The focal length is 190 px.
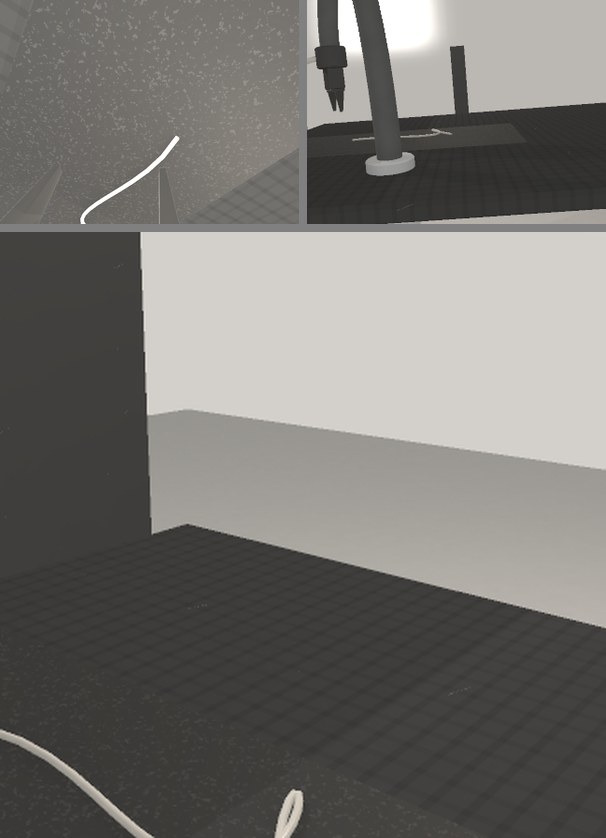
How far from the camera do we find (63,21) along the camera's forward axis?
162mm

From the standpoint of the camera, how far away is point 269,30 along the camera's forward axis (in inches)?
6.15

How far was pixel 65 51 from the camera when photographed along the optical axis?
17.5 centimetres

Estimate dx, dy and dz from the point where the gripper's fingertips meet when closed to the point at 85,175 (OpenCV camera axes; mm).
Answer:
(-62, 51, 143)

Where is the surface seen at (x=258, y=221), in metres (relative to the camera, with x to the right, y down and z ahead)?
(0.167, 0.168, 0.294)

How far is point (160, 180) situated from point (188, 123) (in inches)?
4.37

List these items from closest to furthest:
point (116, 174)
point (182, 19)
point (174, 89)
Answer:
point (182, 19) → point (174, 89) → point (116, 174)

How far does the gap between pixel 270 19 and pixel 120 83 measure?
0.137 metres

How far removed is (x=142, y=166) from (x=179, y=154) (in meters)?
0.050

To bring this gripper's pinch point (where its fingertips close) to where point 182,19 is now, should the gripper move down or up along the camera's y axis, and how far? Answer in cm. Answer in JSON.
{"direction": "up", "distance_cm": 11.1}

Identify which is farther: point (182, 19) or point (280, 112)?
point (280, 112)

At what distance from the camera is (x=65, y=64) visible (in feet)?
0.594

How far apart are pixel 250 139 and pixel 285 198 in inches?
4.91

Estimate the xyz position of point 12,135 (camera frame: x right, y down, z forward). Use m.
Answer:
(-0.166, 0.028, 0.231)

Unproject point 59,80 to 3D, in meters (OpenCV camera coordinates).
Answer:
(-0.090, -0.032, 0.190)

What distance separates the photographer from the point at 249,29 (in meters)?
0.157

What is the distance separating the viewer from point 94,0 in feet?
0.500

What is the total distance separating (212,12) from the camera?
0.499 feet

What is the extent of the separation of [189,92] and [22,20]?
0.162 meters

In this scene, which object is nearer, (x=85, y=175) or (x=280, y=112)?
(x=280, y=112)

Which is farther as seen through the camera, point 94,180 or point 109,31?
point 94,180

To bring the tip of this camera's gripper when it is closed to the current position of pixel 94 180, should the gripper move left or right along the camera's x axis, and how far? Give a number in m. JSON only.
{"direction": "left", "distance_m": 0.051}

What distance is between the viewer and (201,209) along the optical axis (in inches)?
11.27

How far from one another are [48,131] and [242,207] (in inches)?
11.22

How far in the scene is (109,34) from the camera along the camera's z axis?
165mm

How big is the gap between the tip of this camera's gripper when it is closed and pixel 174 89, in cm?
10.3

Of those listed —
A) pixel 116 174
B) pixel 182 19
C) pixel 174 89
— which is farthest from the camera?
pixel 116 174
